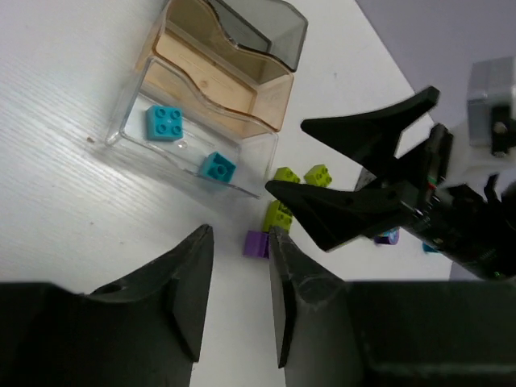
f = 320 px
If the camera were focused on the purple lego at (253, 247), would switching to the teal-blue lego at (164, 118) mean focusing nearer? No.
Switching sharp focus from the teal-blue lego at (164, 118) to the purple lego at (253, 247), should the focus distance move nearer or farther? Nearer.
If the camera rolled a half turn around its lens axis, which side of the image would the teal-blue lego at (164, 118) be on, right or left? Right.
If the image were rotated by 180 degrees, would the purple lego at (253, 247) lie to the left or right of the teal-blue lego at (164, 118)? Left.
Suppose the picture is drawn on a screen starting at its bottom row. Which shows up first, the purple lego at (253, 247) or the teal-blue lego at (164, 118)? The purple lego.
